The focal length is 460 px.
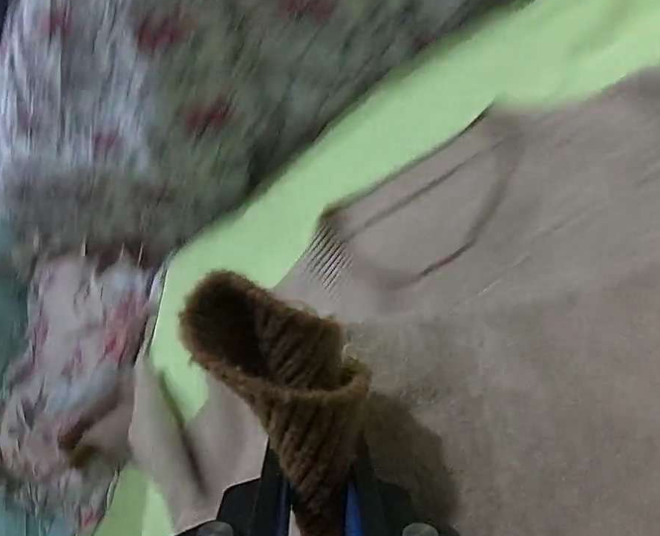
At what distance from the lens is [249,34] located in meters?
0.35

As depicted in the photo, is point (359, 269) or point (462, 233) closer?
point (462, 233)

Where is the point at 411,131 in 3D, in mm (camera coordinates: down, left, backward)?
(-93, -55, -298)

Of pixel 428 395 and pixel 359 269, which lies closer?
pixel 428 395

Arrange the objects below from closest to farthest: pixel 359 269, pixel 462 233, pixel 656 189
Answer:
1. pixel 656 189
2. pixel 462 233
3. pixel 359 269

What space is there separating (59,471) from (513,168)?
68.4cm

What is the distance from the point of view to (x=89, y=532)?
538mm

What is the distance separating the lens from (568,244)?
7.66 inches

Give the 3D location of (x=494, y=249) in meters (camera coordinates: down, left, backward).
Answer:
(-0.011, -0.084, -0.224)

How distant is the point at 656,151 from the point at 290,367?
7.55 inches

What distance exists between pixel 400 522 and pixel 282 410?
0.112ft

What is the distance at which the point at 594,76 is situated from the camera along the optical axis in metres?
0.20

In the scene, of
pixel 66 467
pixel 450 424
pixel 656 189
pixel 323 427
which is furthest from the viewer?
pixel 66 467

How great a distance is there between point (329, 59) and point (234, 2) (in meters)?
0.10

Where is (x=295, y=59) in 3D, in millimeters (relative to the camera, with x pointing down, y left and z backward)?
(-182, 28, -370)

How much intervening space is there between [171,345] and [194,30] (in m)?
0.33

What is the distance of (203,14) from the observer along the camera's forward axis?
0.33 m

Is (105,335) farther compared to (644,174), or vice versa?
(105,335)

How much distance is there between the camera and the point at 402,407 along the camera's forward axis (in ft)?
0.75

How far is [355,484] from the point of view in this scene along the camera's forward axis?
0.305 ft

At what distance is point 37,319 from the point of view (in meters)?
0.58

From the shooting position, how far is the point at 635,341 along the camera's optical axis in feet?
0.51

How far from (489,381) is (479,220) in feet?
0.28
